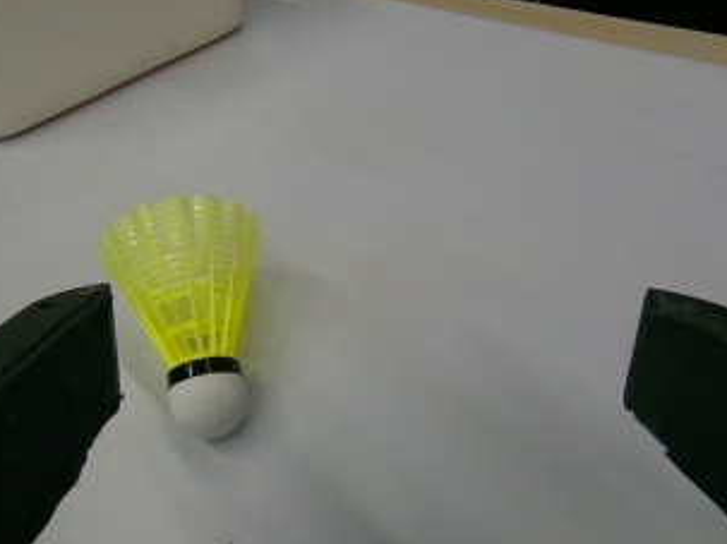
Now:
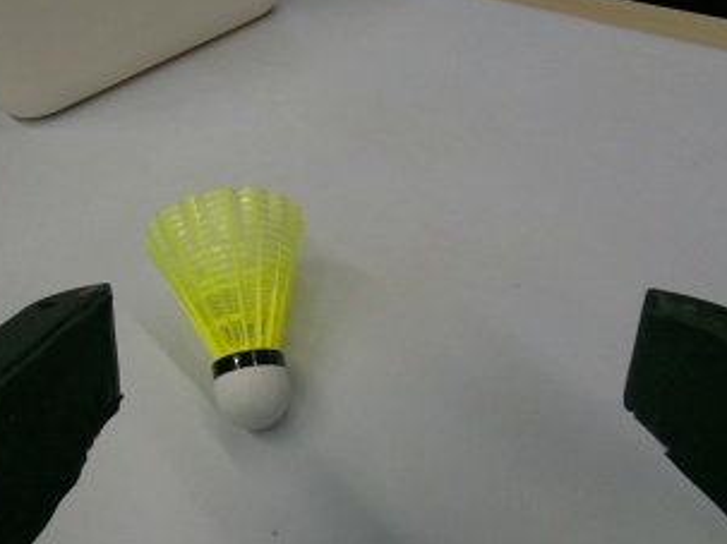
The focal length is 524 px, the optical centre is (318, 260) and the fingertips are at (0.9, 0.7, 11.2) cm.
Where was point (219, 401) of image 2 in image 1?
[173, 411]
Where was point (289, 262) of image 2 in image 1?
[244, 269]
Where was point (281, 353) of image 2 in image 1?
[237, 361]
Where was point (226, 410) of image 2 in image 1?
[181, 420]
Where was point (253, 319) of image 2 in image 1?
[207, 327]
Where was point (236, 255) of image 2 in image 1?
[188, 263]
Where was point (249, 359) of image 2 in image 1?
[203, 368]
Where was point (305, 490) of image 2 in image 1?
[264, 498]
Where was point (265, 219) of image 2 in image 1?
[217, 226]
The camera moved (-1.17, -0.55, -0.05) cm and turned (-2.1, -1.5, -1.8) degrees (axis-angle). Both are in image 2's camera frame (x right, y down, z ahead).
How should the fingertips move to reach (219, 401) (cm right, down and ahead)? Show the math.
Match in image 1: (173, 411)
Lens distortion: small
With the camera's turn undone = (173, 411) rotated by (2.1, 1.5, 1.8) degrees = (185, 385)
Parallax in x = 185 - 219 = -34 px
Pixels from centre = 185 - 318 = -133 px
Depth = (focal length · move right - pixels from centre · move ahead) / parallax = (524 · (-1.17) - (-133) · (-0.05)) / (-34) = (-613.08 - 6.65) / (-34) = -619.73 / (-34) = 18.2 cm
Right of the camera = (x - centre x) · depth / focal length = (219 - 318) · 18.2 / 524 = -3.4 cm
Down from the camera = (y - centre y) · depth / focal length = (401 - 260) · 18.2 / 524 = 4.9 cm
Offset = (right, down, depth) - fingertips = (-3.4, 4.9, 18.2) - (0.9, 0.7, 11.2) = (-4.3, 4.2, 7.0) cm
Between the fingers? no
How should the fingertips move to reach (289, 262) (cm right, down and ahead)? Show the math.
Match in image 1: (244, 269)
Lens distortion: small
With the camera's turn undone = (244, 269) rotated by (2.1, 1.5, 1.8) degrees = (258, 248)
Parallax in x = 258 - 289 = -31 px
Pixels from centre = 258 - 318 = -60 px
Depth = (focal length · move right - pixels from centre · move ahead) / parallax = (524 · (-1.17) - (-60) · (-0.05)) / (-31) = (-613.08 - 3) / (-31) = -616.08 / (-31) = 19.9 cm
Right of the camera = (x - centre x) · depth / focal length = (289 - 318) · 19.9 / 524 = -1.1 cm
Down from the camera = (y - centre y) · depth / focal length = (262 - 260) · 19.9 / 524 = 0.1 cm
Offset = (right, down, depth) - fingertips = (-1.1, 0.1, 19.9) - (0.9, 0.7, 11.2) = (-2.0, -0.6, 8.7) cm
Between the fingers? no
